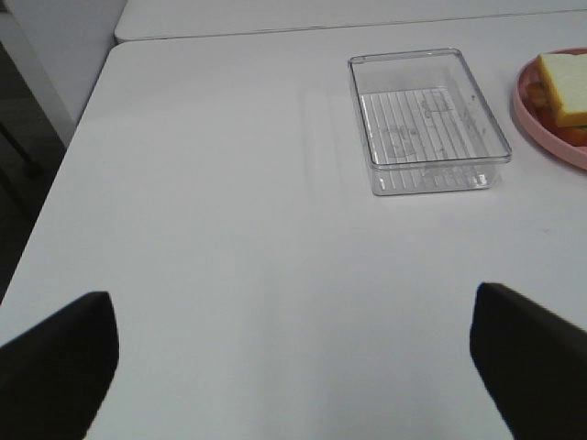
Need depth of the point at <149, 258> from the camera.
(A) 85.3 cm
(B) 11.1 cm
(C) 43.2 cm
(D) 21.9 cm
(C)
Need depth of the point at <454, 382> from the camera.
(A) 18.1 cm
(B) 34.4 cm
(B)
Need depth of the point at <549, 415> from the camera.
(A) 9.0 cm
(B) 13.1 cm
(A)
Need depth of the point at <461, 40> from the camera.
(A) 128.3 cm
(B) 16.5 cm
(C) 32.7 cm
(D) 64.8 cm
(D)
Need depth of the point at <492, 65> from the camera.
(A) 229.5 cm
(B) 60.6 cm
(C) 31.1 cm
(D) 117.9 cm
(B)
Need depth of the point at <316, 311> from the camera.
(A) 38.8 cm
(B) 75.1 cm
(A)
